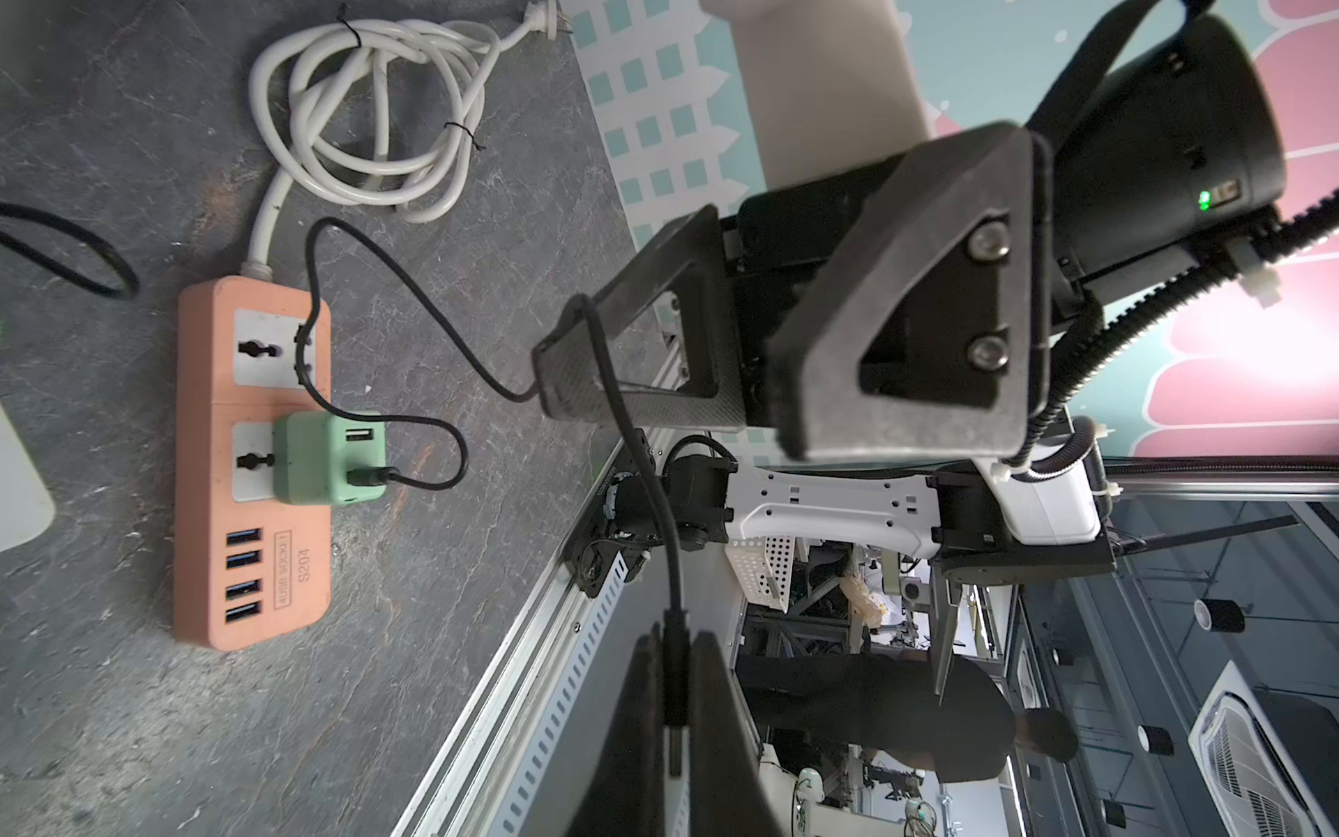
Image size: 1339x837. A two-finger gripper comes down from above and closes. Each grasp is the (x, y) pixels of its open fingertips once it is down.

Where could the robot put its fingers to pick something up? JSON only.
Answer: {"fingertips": [[334, 550], [339, 370]]}

